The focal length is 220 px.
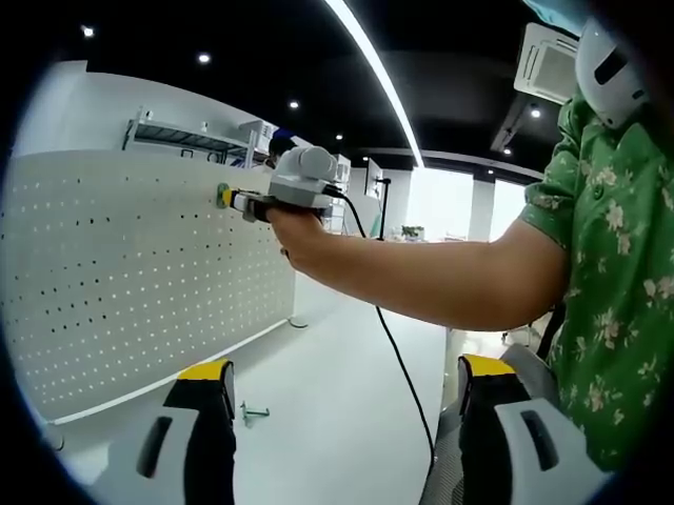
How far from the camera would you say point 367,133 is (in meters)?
4.17

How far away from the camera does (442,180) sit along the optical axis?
487.5 centimetres

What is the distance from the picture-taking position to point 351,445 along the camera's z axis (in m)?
0.23

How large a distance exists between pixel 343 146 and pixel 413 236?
2779 mm

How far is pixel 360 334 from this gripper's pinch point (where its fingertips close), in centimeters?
47.4

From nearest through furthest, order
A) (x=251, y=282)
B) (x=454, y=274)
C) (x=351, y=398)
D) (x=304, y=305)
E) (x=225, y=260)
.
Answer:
(x=454, y=274) < (x=351, y=398) < (x=225, y=260) < (x=251, y=282) < (x=304, y=305)

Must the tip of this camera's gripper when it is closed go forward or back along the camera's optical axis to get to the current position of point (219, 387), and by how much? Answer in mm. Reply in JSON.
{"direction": "back", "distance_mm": 52}

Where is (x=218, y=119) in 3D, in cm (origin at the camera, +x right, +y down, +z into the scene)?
(-172.8, -192.9, 230.3)

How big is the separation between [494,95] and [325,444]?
3.50 meters

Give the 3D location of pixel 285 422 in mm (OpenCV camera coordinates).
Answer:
(-85, 248, 260)

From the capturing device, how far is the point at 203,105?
199.9 cm

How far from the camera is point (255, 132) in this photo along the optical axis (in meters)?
2.31

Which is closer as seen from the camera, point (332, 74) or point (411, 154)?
point (332, 74)

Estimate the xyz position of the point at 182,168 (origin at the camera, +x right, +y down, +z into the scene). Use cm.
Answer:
(-24.0, -13.4, 25.1)

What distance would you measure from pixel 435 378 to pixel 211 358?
1.529ft

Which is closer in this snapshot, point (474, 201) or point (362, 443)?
point (362, 443)

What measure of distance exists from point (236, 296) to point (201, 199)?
0.20m

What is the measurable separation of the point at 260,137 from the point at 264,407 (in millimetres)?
3023

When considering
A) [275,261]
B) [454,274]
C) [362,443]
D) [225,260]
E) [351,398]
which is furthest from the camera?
[275,261]

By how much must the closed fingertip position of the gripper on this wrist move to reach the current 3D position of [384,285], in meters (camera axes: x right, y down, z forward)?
(0.044, -0.023, 0.089)

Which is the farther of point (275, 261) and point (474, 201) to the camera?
point (474, 201)

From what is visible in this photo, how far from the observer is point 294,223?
25.9cm

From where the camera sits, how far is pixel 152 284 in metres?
0.24

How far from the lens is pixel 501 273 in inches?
6.43

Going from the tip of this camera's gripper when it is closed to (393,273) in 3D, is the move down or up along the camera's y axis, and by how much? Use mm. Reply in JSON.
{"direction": "up", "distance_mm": 36}

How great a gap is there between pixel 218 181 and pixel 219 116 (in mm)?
3110

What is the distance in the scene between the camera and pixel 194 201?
11.29 inches
